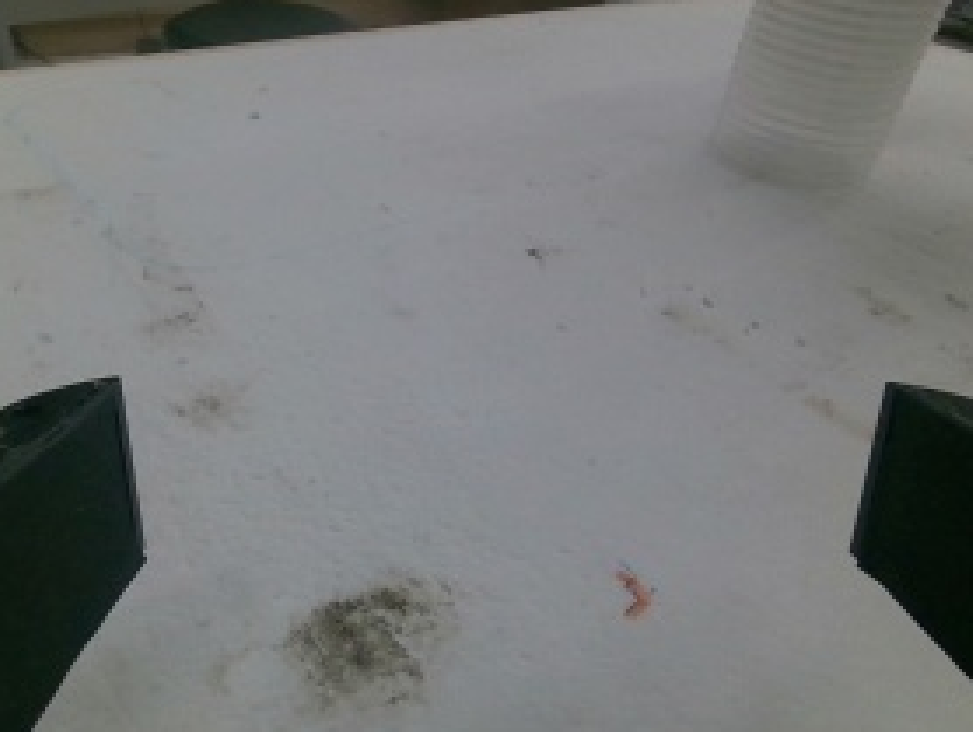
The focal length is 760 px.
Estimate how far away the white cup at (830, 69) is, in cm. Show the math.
Actual size ≈ 6.7 cm
Edges: (744, 43), (905, 93)
Size in the image = √((905 - 744)² + (93 - 43)²) = 169 px
Depth = focal length · actual size / size in the image = 760 · 6.7 / 169 = 30.1 cm
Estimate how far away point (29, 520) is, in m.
0.073
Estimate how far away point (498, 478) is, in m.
0.176
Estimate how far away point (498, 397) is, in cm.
19.9
